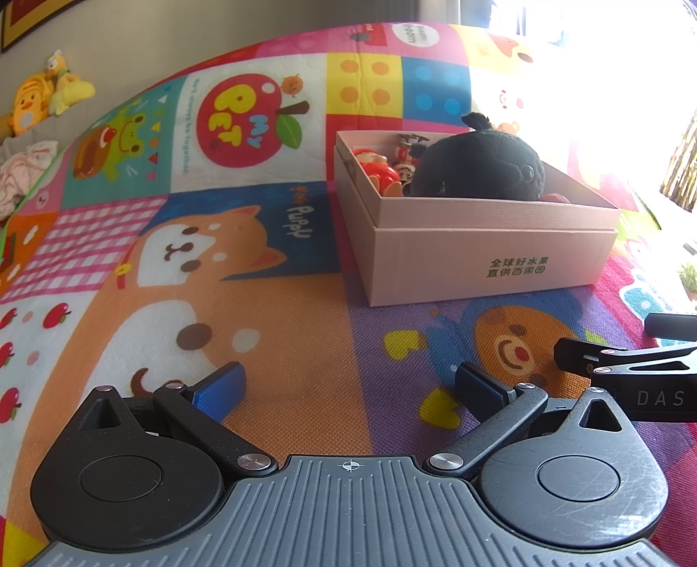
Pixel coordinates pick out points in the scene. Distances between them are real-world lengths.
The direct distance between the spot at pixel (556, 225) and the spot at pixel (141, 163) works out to 17.7 inches.
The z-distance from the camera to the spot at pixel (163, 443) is 2.4 inches.
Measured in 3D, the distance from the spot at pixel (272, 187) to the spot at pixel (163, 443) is 13.3 inches.
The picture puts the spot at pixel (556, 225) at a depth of 6.8 inches.
